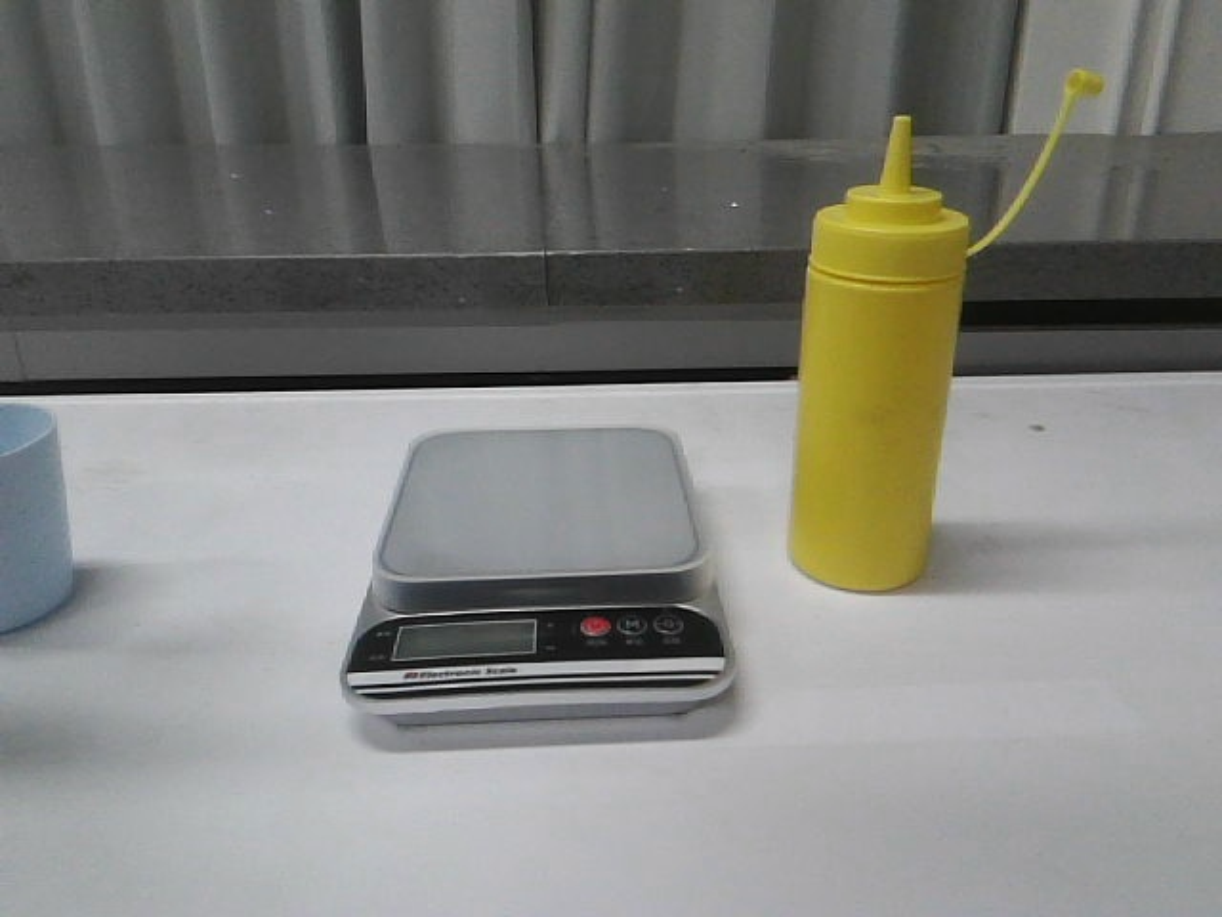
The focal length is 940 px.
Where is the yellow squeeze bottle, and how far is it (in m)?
(888, 268), 0.368 m
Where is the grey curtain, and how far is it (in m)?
(75, 73), 1.260 m
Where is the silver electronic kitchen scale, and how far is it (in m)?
(539, 600), 0.379 m
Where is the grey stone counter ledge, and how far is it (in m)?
(1104, 226), 1.230 m
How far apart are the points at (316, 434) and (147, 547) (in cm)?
14.1
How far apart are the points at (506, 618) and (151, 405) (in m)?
0.391
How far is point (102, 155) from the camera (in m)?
1.291
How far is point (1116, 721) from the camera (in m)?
0.343
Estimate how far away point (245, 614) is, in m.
0.414
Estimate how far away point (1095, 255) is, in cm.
62.8
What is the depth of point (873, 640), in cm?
39.0
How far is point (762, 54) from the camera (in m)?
1.177
